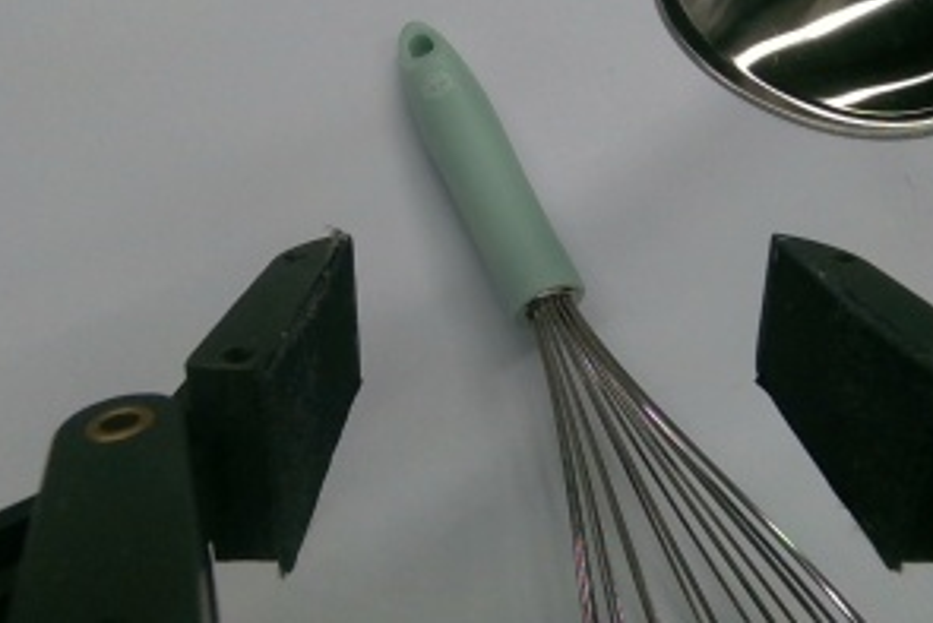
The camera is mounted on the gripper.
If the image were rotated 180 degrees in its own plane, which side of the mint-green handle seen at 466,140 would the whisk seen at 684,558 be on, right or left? left
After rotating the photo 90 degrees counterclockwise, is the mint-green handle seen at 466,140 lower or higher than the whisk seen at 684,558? lower
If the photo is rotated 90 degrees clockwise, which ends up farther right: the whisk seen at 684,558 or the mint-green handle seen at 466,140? the mint-green handle
